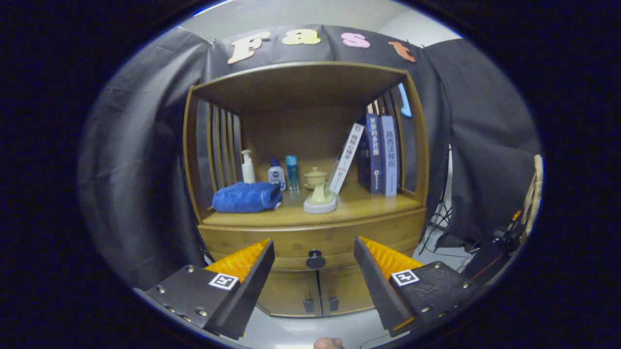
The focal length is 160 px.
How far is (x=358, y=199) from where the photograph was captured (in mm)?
416

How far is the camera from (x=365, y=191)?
491 mm

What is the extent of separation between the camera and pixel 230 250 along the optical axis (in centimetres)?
29.5

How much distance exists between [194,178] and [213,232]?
150mm

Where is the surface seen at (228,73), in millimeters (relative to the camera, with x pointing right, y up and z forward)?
(-490, 708, 597)

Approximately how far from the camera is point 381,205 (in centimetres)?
35.2

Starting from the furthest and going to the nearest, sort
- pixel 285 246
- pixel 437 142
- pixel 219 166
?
pixel 437 142 → pixel 219 166 → pixel 285 246

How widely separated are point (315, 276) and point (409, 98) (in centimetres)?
54.1

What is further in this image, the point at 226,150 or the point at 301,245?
the point at 226,150

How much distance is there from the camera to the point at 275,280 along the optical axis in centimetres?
31.8

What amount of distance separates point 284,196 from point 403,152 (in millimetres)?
392

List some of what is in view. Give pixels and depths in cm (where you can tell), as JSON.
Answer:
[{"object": "round dark knob", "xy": [315, 260]}, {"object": "pale dish", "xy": [321, 199], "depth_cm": 34.5}, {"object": "lidded ceramic cup", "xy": [315, 177], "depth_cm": 53.5}, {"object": "rolled blue towel", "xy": [247, 197], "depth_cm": 34.9}, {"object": "wooden cabinet", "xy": [311, 228], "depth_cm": 29.4}, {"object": "countertop", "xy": [359, 205], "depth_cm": 37.0}]

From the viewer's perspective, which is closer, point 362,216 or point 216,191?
point 362,216

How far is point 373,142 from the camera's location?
41.4cm

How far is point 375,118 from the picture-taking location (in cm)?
40.1

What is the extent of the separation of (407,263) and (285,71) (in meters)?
0.427

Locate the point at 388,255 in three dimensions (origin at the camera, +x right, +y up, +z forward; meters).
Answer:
(0.058, -0.067, 0.101)

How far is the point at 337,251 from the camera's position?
0.305 m
